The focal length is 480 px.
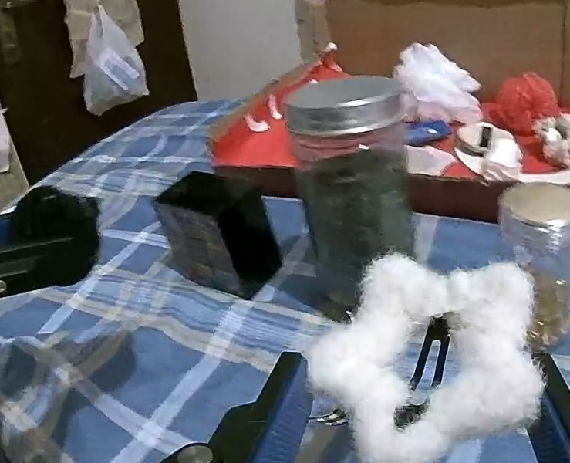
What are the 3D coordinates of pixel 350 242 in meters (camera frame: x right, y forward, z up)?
(0.032, 0.233, -0.005)

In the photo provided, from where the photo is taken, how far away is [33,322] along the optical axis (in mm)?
334

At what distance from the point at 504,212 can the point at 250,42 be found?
159.9cm

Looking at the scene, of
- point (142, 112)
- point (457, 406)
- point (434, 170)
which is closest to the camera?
point (457, 406)

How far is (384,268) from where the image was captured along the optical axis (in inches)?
5.08

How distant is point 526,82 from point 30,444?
49.1cm

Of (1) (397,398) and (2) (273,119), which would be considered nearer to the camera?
(1) (397,398)

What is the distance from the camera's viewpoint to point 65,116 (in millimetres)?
1367

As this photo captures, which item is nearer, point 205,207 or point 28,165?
point 205,207

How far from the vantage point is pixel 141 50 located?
1591 millimetres

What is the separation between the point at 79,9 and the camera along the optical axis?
1.281 m

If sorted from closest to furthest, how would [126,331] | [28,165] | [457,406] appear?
1. [457,406]
2. [126,331]
3. [28,165]

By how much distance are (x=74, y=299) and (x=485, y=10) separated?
48.9 centimetres

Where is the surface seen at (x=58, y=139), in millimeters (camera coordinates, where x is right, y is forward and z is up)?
(-725, 1354, 279)

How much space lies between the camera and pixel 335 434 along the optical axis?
205 mm

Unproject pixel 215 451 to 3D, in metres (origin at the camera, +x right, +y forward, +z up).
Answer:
(-0.015, 0.081, -0.040)

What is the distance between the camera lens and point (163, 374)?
0.865ft

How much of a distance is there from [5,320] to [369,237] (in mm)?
313

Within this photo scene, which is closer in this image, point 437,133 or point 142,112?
point 437,133

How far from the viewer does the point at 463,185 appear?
29.1cm

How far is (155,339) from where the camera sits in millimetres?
290

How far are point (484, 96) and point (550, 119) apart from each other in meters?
0.140

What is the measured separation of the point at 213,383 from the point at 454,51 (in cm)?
44.0
